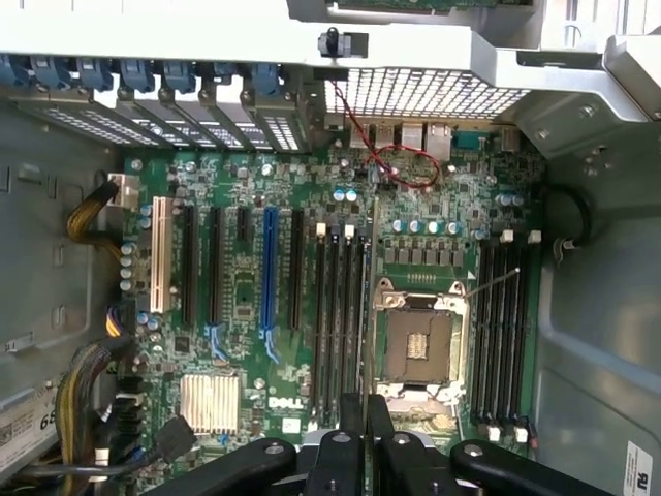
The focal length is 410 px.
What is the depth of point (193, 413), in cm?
31.0
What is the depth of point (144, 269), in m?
0.314
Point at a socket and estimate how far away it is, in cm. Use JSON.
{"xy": [417, 347], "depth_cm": 31.5}
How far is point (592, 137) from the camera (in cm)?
20.5
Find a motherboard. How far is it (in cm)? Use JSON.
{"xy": [248, 309], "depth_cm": 31.7}
